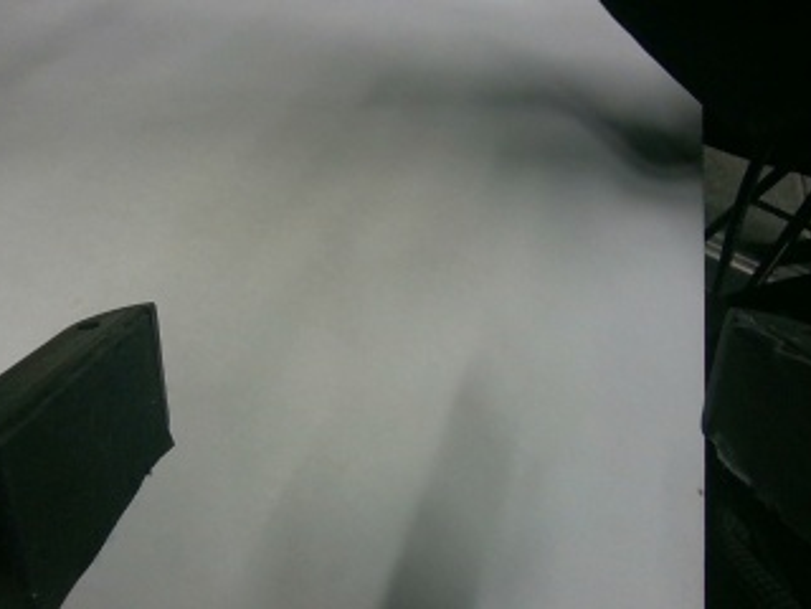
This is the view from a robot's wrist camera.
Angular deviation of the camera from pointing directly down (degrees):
39
